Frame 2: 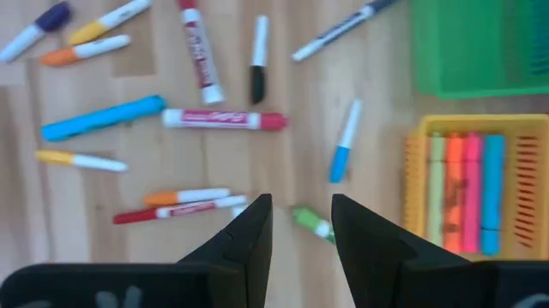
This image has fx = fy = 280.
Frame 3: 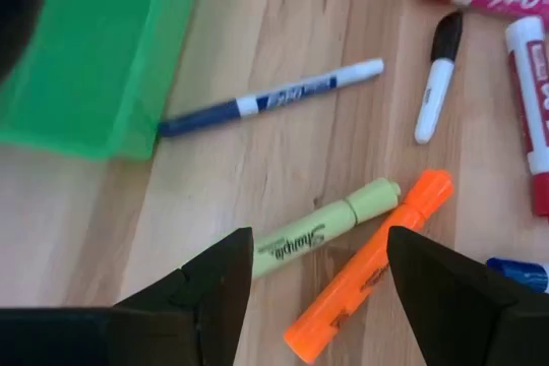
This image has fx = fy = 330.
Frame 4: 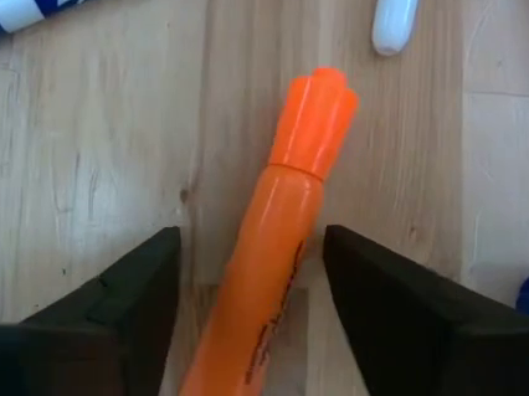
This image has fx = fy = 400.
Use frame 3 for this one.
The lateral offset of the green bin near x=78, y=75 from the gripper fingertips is 14.1 centimetres to the left.
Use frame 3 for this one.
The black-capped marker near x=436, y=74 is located 14.0 centimetres from the end effector's fingertips.
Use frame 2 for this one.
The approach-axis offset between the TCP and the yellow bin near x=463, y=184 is 15.1 centimetres.
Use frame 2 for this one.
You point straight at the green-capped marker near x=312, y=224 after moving 2.6 centimetres to the right and 10.6 centimetres down.
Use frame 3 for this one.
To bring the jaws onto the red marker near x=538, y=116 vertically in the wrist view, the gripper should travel 3.0 centimetres up.
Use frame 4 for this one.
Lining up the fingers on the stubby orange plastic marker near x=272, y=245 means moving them 0.2 centimetres to the right and 0.9 centimetres up.
